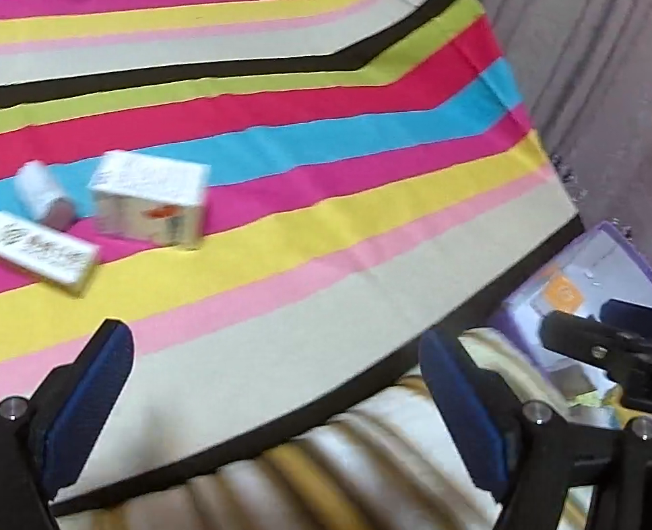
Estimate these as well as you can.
From the surface at 303,349, how far is the surface at 105,223? In mm, please.
Answer: 141 millimetres.
Find the depth of the surface at 105,223. In mm, please.
Answer: 229 millimetres.
I need to know which of the surface at 591,236 and the surface at 438,211 is farther from the camera.
Answer: The surface at 591,236.
